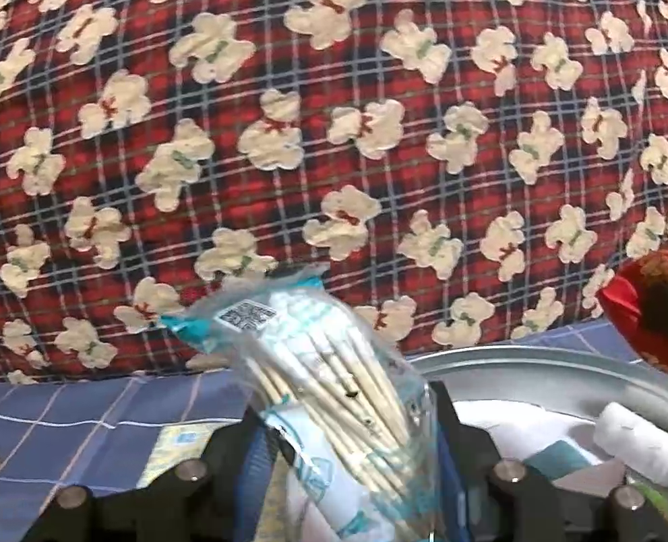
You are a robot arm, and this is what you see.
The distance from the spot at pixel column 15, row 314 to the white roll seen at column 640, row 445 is 23.7 in.
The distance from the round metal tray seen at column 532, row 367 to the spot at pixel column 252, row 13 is 15.5 in.
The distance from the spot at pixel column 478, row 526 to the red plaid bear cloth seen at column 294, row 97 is 14.4 in.
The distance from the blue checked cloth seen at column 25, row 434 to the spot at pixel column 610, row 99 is 30.1 in.
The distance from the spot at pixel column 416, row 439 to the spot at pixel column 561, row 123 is 17.6 in.
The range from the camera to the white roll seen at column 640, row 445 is 8.0 in.
